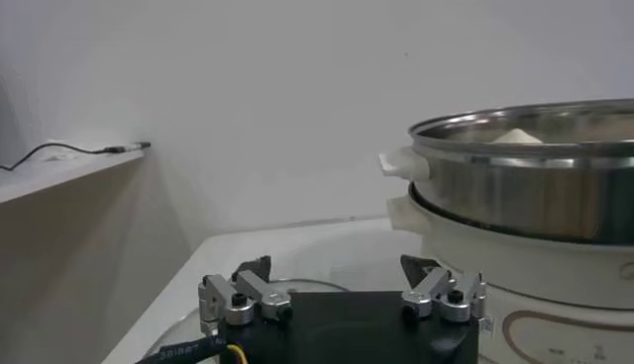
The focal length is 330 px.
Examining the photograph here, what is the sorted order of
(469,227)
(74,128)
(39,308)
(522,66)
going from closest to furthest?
(469,227) → (522,66) → (74,128) → (39,308)

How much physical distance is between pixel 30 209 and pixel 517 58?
1090mm

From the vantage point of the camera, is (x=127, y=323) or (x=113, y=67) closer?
(x=113, y=67)

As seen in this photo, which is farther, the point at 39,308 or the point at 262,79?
the point at 39,308

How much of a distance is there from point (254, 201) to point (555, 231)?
0.57 metres

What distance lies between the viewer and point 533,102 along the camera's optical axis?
2.074 feet

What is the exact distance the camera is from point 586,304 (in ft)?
0.80

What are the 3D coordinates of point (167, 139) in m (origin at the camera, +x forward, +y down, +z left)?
(0.685, -0.095, 0.322)

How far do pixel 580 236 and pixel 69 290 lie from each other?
100.7cm

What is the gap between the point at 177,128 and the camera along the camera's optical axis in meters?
0.68

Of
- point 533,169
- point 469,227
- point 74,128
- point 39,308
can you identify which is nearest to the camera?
point 533,169

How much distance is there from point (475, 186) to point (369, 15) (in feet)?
1.52

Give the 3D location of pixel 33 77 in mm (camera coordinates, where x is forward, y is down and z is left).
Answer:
(663, -221, 590)

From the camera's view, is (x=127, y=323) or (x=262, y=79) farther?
(x=127, y=323)

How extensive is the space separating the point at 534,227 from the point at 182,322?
425mm

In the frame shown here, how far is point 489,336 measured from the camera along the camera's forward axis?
292mm

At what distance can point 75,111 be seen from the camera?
26.67 inches

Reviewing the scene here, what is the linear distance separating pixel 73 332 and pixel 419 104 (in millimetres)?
1009

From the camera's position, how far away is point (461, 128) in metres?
0.43

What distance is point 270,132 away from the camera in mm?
671

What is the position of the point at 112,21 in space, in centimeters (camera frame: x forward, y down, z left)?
(62.7, -31.9, 40.5)

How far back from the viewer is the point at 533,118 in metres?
0.43

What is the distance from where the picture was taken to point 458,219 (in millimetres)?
289
